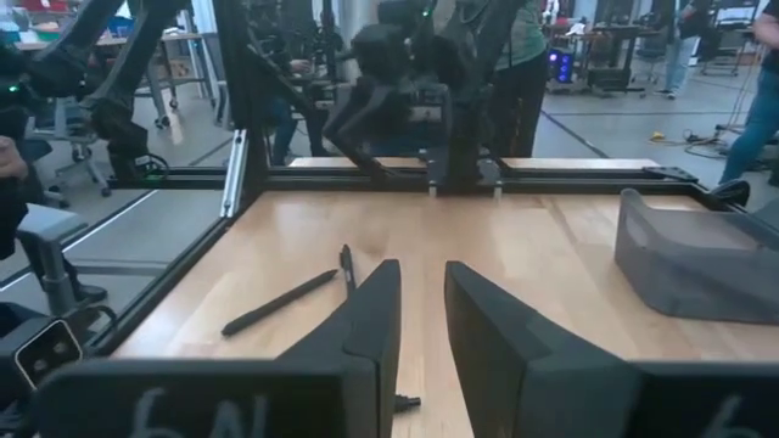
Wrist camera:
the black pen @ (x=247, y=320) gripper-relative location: Left: 5.9 inches / down: 6.8 inches / forward: 9.0 inches
